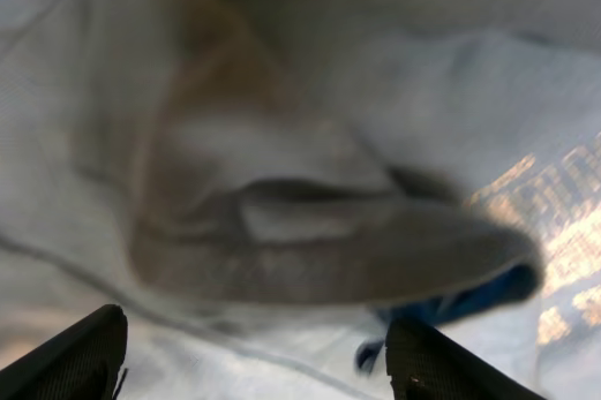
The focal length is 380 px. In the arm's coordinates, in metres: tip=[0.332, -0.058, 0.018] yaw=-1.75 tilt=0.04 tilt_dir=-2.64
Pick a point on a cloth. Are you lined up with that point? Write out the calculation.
Cloth: pixel (54, 88)
Spot straight below the gripper: (254, 260)
Offset right in the picture ≈ -0.050 m
Offset up in the picture ≈ 0.054 m
Picture right, in the arm's axes = (cos(yaw), sin(yaw)) = (cos(-1.75), sin(-1.75)) = (-0.178, -0.984)
Picture up, in the arm's axes = (-sin(yaw), cos(yaw)) = (0.984, -0.178)
Move = offset right · picture right + offset up · picture up = -0.050 · (-0.178, -0.984) + 0.054 · (0.984, -0.178) = (0.062, 0.040) m
Target = tip + move = (0.332, -0.058) + (0.062, 0.040) = (0.394, -0.018) m
Distance to move = √(0.062² + 0.040²) = 0.074 m
Lined up (within 0.02 m)? 0.074 ≥ 0.02, so no
